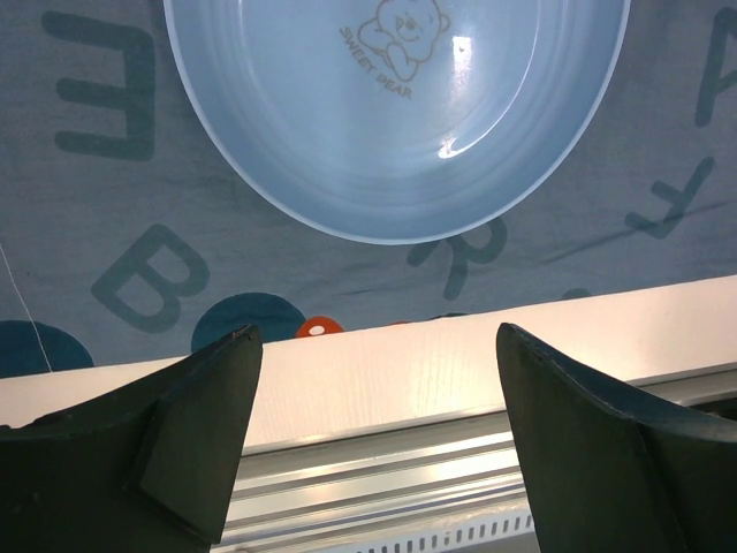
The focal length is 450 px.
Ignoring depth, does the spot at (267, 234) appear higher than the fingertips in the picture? yep
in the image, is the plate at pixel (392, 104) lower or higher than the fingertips higher
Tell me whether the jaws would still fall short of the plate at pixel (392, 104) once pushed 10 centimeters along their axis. yep
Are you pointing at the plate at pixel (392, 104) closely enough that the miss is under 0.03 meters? yep
